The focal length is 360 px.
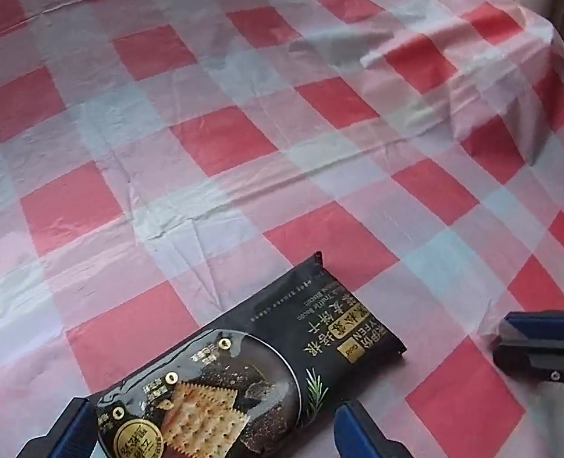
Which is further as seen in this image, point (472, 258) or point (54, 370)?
point (472, 258)

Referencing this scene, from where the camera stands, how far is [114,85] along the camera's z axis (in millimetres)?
238

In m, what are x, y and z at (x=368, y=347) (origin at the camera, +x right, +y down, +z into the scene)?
(0.036, 0.046, 0.137)

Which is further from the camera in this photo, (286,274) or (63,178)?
(63,178)

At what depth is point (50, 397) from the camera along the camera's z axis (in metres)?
0.12

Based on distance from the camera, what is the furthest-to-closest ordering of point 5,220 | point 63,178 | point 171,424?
point 63,178, point 5,220, point 171,424

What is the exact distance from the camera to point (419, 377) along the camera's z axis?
146 mm

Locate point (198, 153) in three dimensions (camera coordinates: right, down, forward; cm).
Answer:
(-5.2, -5.0, 22.7)

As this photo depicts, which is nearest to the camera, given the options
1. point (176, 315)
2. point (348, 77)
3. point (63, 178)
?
point (176, 315)

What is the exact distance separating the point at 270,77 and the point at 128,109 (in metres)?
0.12

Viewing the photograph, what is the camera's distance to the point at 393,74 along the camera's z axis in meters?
0.31

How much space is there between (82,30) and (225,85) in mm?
134

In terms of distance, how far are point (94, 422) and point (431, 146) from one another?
30.3 cm

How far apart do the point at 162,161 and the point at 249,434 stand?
0.17 metres

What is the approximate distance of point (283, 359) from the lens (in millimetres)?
129

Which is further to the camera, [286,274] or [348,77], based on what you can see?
[348,77]

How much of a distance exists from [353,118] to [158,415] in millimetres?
255

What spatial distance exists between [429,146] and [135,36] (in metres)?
0.26

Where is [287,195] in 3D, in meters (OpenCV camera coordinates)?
(0.003, -0.020, 0.215)

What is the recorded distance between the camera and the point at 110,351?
0.14 meters

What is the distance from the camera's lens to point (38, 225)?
0.18 metres

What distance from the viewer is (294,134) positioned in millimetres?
256

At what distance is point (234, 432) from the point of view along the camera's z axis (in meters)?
0.11
